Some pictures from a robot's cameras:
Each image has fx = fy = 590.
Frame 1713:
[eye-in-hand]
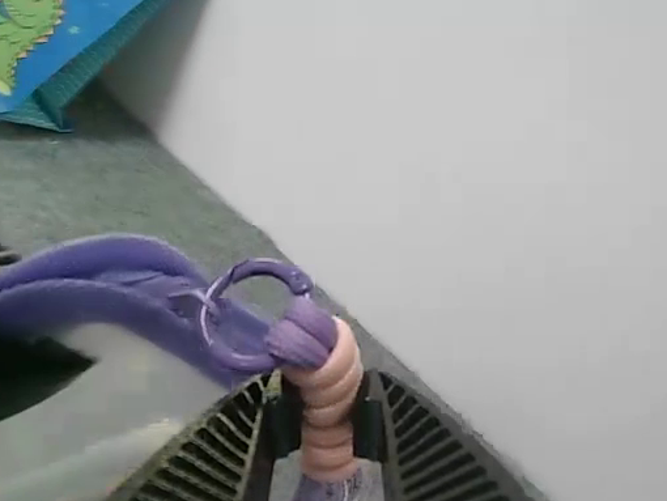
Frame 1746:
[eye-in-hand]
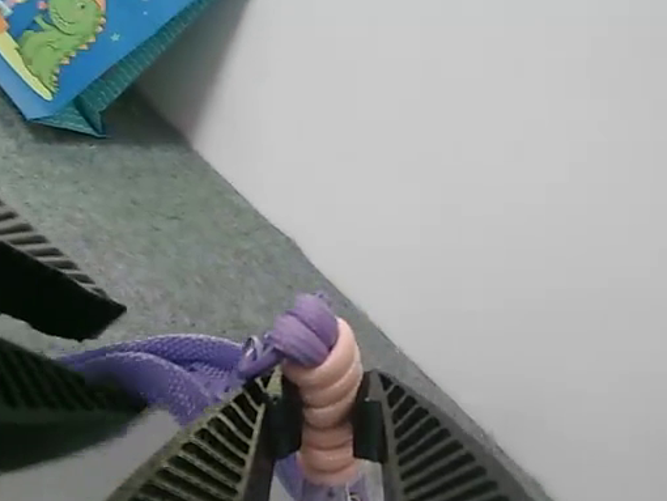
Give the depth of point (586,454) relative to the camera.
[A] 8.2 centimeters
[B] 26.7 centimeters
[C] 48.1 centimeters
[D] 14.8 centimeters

C

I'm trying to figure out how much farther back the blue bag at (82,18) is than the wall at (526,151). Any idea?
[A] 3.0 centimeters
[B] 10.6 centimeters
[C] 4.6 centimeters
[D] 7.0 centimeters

B

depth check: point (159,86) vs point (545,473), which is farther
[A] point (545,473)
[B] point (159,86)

B

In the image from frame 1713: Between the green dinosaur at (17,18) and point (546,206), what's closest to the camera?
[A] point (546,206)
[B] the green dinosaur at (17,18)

A

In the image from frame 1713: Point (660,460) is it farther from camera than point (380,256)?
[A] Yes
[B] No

B

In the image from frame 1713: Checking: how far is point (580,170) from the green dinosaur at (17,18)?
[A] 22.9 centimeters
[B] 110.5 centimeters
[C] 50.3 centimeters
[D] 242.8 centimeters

C

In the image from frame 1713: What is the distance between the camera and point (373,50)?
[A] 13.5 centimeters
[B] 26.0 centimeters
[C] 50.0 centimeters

C

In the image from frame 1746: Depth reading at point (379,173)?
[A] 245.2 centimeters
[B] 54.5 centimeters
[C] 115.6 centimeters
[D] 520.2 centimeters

B

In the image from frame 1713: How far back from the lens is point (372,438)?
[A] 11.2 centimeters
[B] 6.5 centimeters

A

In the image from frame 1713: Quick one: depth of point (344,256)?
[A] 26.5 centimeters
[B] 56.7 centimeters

B

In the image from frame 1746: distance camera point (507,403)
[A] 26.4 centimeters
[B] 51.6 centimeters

B

